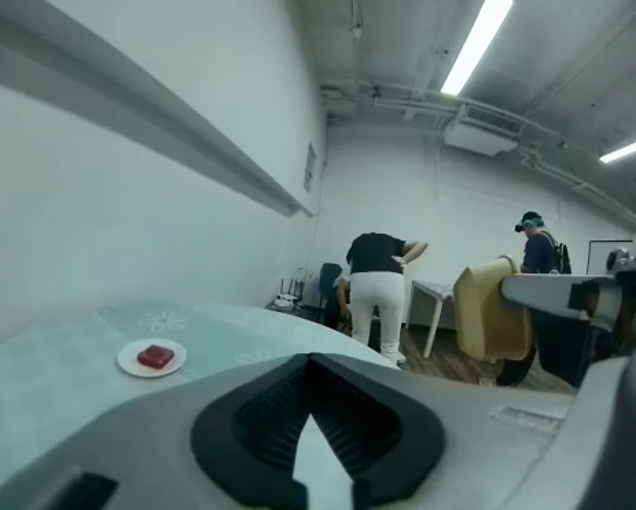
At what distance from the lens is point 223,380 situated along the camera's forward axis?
0.07 m

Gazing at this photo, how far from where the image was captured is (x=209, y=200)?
1.07 metres

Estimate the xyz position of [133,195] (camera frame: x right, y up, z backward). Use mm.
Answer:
(-707, 233, -611)

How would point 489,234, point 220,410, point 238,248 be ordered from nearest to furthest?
point 220,410 → point 238,248 → point 489,234

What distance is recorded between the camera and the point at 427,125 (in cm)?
329.6

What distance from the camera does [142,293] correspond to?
27.15 inches

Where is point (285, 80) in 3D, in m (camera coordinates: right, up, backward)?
(-0.248, 1.462, -1.413)

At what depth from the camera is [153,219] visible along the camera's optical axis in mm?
721

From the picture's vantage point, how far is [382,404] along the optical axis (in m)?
0.06

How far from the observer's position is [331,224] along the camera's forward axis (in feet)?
11.73

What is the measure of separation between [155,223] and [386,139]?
386.7cm

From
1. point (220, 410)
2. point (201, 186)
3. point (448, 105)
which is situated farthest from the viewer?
point (448, 105)

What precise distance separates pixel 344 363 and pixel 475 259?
4.31 metres

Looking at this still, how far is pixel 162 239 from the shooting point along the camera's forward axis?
2.579ft

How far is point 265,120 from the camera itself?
4.105 ft

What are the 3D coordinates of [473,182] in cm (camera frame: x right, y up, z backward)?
(288.5, 133.1, -328.0)

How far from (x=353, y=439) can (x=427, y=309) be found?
3.88 meters

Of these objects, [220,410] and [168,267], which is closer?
[220,410]

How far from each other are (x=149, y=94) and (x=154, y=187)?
379mm

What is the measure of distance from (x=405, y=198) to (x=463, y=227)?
118.7cm

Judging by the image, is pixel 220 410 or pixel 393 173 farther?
pixel 393 173

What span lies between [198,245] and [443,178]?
3.96 metres

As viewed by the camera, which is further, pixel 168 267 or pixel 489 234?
pixel 489 234
